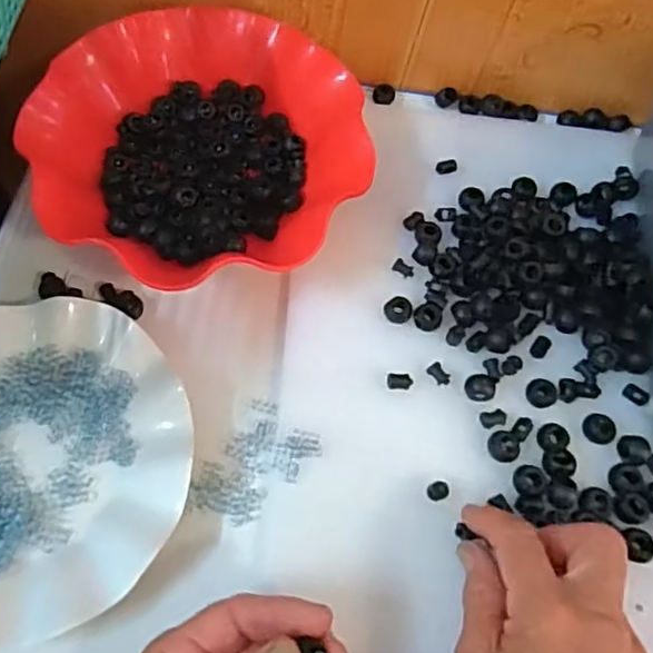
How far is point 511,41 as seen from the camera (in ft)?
1.603

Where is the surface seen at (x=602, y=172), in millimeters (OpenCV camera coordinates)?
(201, -114, 511)

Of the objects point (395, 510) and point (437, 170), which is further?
point (437, 170)

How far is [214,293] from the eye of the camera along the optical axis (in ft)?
1.480

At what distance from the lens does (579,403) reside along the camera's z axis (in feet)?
1.443

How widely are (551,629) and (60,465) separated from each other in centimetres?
25.8

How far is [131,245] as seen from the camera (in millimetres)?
428

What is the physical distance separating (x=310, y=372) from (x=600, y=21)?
12.50 inches

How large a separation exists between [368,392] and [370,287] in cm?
7.1

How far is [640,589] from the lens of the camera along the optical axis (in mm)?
403

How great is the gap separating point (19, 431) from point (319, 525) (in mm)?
183

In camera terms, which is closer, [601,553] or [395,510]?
[601,553]

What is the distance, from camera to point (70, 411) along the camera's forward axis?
393 mm

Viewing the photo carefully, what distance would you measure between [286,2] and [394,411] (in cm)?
30.4

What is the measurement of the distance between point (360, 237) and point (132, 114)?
19.5 cm

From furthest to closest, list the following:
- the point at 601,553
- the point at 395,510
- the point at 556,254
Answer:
the point at 556,254, the point at 395,510, the point at 601,553

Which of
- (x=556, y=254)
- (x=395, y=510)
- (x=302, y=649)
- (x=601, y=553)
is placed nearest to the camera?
(x=302, y=649)

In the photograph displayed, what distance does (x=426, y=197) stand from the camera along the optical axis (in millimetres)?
482

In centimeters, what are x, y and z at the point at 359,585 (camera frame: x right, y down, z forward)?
(1.6, 13.6, 37.9)

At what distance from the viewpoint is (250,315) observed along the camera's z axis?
448 mm

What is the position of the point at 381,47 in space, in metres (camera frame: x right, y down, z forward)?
(0.042, -0.217, 0.507)

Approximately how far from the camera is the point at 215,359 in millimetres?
429

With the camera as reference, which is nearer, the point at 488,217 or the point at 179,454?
the point at 179,454
